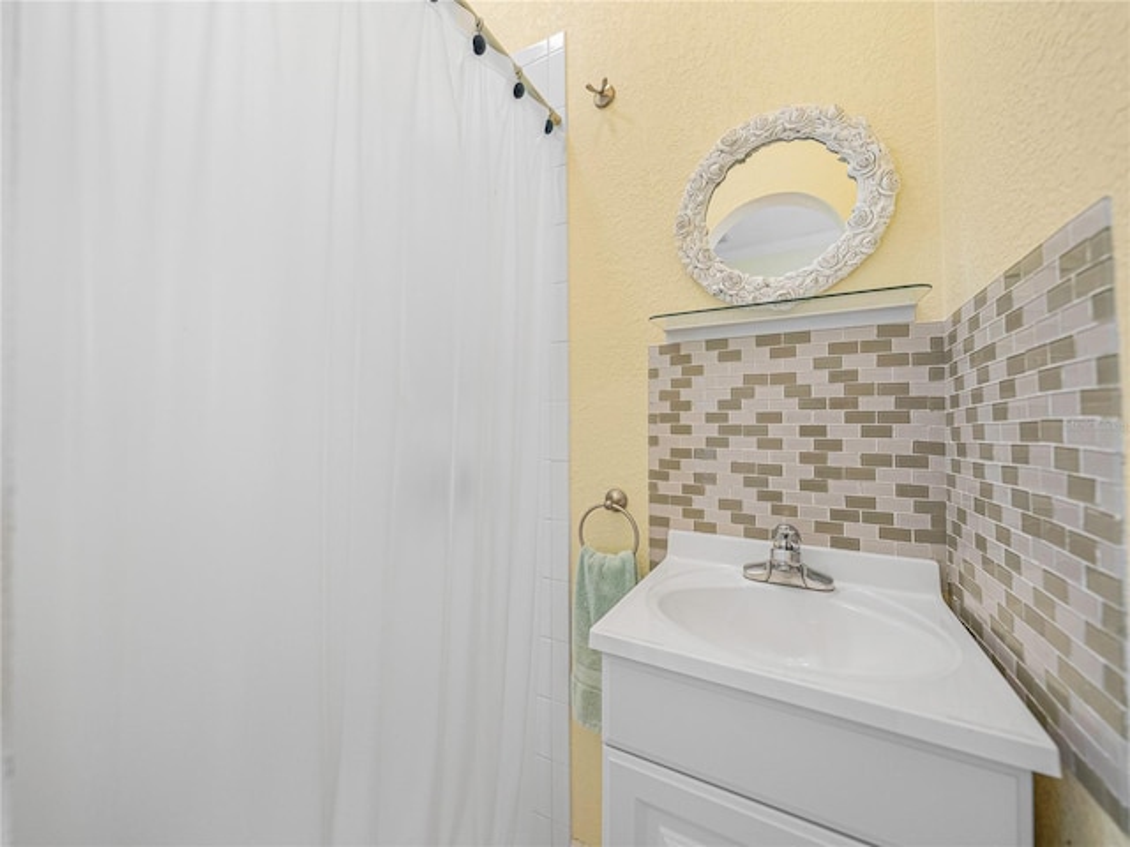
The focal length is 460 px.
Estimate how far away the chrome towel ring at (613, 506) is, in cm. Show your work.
Opposite edges: (623, 491), (580, 548)
Actual size ≈ 19.5 cm
Size in the image = √((623 - 580)² + (548 - 491)²) = 71 px
Depth = focal length · actual size / size in the image = 460 · 19.5 / 71 = 126.3 cm
